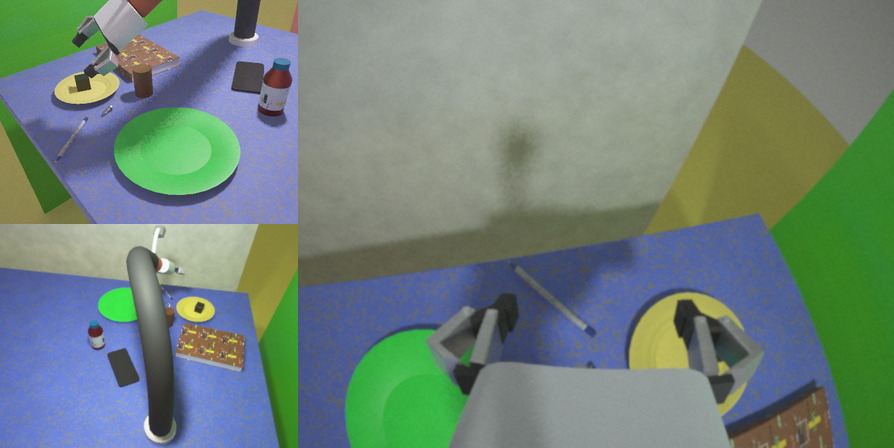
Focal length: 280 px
Prompt: What distance is the plate at pixel (402, 397) from the camera at, in cm?
Response: The plate at pixel (402, 397) sits about 21.0 centimeters away.

Prompt: Please tell me whether the spot at pixel (454, 43) or the spot at pixel (734, 182) is farther from the camera.
Response: The spot at pixel (734, 182) is the more distant one.

Prompt: What distance is the spot at pixel (864, 261) from the camera at, in cm?
Response: That's 35.2 centimeters.

Prompt: What's the as-the-crow-flies distance from the plate at pixel (402, 397) to the pen at pixel (553, 301), in cm?
Response: It comes to 21.1 centimeters.

Prompt: What's the camera's distance to the pen at pixel (553, 301), in cm?
Response: I'd estimate 30.3 centimeters.

Prompt: The spot at pixel (478, 248) to the spot at pixel (845, 267), how far, in cm?
Response: Around 89.6 centimeters.

Prompt: Camera distance of the spot at pixel (631, 259), in cm?
Response: The spot at pixel (631, 259) sits about 35.6 centimeters away.

Prompt: Which is closer: the spot at pixel (845, 267), the spot at pixel (478, 248)?
Response: I'd say the spot at pixel (845, 267).

